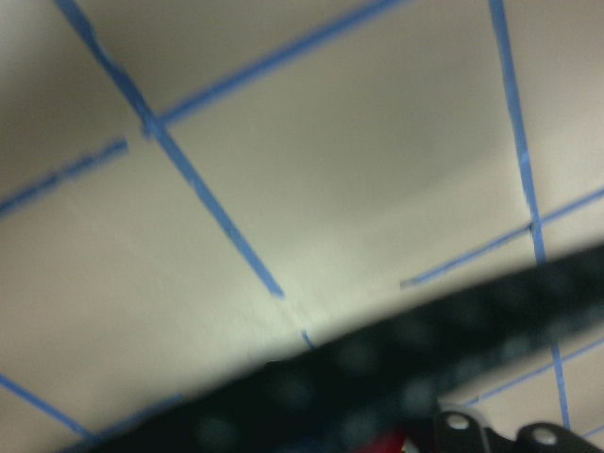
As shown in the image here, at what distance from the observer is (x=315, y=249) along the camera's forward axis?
368mm

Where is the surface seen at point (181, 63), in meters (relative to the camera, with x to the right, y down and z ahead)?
(-0.076, -0.101, 0.269)

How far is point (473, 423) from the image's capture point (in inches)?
4.19

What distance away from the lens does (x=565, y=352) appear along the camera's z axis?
1.758 ft

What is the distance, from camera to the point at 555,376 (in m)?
0.560

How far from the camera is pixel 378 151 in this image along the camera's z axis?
1.089ft

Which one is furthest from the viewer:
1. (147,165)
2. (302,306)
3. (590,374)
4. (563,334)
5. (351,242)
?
(590,374)

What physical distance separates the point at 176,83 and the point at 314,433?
23.3cm

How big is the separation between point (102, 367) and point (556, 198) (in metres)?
0.434

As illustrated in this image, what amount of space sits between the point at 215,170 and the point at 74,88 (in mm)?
99

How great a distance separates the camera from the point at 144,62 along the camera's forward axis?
0.265 m

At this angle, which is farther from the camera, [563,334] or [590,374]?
[590,374]

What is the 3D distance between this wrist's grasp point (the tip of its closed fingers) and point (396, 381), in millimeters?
36

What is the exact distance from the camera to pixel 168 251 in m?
0.338

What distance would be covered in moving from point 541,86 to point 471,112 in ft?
0.190

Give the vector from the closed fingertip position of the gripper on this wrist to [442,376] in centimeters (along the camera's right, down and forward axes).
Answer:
(4.8, 0.8, 3.3)

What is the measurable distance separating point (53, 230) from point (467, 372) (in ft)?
0.925

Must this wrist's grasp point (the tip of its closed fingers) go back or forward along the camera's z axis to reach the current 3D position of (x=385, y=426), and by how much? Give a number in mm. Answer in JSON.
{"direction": "back", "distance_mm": 50}

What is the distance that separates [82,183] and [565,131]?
14.74 inches

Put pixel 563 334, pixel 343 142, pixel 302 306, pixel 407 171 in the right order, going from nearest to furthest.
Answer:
pixel 563 334
pixel 343 142
pixel 407 171
pixel 302 306

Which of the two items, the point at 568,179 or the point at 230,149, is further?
the point at 568,179

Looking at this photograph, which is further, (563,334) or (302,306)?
(302,306)

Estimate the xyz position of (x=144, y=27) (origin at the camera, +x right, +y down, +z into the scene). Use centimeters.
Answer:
(-9.3, -11.7, 25.5)

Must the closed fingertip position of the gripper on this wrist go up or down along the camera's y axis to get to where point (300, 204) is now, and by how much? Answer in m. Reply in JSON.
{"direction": "up", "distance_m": 0.076}

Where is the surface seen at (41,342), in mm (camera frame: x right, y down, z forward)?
(-216, 93, 357)

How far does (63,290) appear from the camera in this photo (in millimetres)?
336

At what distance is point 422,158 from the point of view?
0.344 m
